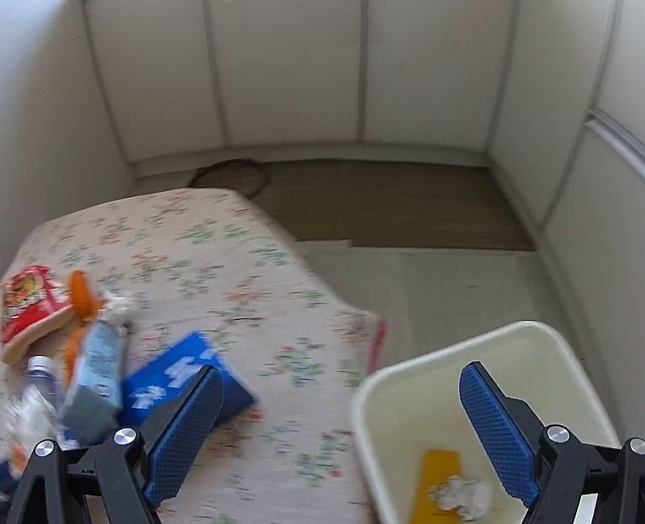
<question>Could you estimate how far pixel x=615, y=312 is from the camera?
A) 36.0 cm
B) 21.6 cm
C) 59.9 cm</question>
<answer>A) 36.0 cm</answer>
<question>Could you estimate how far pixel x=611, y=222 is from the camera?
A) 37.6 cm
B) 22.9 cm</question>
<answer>A) 37.6 cm</answer>
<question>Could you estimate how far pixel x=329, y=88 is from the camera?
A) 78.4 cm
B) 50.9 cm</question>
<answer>A) 78.4 cm</answer>
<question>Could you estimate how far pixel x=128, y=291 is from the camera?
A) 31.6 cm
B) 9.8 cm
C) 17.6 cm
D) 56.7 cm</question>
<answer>A) 31.6 cm</answer>
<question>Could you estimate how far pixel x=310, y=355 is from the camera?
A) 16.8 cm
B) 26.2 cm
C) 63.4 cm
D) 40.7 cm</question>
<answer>B) 26.2 cm</answer>
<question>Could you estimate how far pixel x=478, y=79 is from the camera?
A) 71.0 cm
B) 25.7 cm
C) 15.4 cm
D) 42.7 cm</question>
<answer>A) 71.0 cm</answer>
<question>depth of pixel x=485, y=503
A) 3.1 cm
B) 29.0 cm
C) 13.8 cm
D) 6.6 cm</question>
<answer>B) 29.0 cm</answer>
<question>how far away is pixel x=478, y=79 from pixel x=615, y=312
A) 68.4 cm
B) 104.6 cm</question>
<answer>A) 68.4 cm</answer>
